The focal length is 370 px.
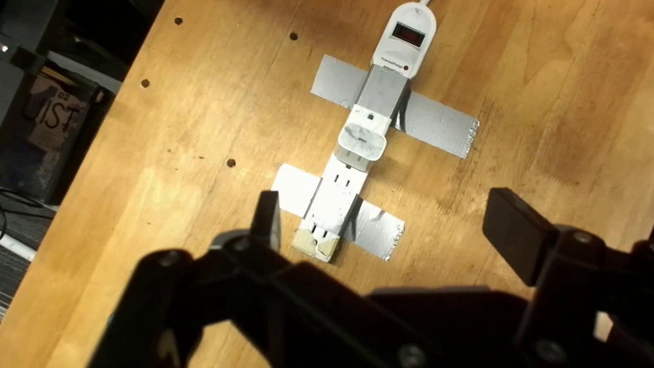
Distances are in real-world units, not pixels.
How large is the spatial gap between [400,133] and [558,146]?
0.176 metres

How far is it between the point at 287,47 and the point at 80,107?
0.611m

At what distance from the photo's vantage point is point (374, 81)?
1.288 ft

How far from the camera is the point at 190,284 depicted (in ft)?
0.332

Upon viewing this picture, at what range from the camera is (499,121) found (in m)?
0.419

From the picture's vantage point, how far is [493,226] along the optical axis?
0.510ft

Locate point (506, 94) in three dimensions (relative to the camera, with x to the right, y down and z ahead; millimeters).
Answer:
(199, -102, 420)

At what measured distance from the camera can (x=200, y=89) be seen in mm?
421

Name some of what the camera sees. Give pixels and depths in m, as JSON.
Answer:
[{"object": "white adapter", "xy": [358, 143], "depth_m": 0.339}, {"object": "power strip", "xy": [336, 197], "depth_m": 0.382}]

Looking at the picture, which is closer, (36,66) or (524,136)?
(36,66)

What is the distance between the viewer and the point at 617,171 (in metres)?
0.415

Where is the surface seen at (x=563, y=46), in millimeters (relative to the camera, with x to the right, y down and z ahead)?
(265, -158, 423)

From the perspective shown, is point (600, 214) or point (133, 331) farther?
point (600, 214)

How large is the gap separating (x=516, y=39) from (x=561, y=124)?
108 millimetres

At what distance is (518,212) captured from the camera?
0.449ft

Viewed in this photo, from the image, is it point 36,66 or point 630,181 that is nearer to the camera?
point 36,66

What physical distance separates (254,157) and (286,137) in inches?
1.65

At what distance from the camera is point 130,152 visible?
16.41 inches
